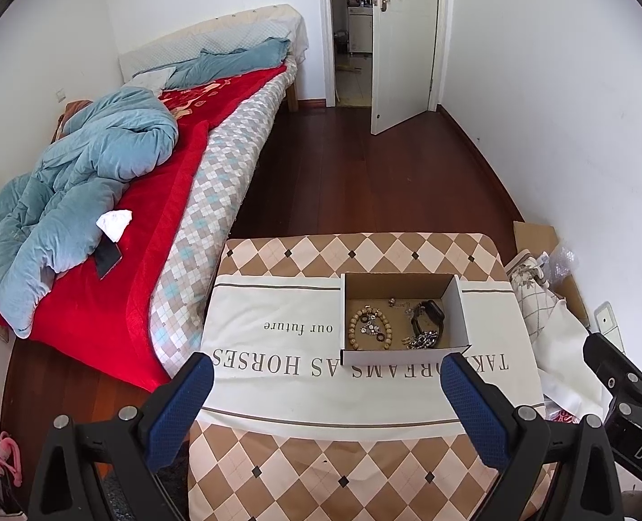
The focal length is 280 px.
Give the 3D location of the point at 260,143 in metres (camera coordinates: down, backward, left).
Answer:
(-0.414, -0.906, 0.212)

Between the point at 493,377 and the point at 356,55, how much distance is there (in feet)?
15.859

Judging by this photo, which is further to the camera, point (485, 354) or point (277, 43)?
point (277, 43)

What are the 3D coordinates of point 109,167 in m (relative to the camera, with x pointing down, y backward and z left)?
(-0.273, -0.585, 0.600)

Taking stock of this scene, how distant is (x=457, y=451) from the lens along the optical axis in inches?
11.38

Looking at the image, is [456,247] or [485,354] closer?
[485,354]

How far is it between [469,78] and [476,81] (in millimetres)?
112

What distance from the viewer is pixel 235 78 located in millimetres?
1315

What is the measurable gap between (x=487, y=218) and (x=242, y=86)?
1.406m

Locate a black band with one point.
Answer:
(430, 313)

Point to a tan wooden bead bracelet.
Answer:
[371, 322]

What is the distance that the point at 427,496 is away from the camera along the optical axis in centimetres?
25.4

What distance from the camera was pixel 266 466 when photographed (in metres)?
0.299

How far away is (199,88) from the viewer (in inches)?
53.35

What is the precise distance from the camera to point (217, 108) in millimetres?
988

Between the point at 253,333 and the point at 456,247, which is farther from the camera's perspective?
the point at 456,247

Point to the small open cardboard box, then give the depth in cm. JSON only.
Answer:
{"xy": [407, 324], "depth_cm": 42.3}

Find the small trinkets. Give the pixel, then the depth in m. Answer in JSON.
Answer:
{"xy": [392, 302], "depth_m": 0.442}

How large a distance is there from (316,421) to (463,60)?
2.163 meters

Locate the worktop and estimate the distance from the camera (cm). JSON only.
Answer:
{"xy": [306, 463], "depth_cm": 30.1}

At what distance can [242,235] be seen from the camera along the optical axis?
1.194 m

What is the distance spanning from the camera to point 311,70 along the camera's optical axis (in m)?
1.815
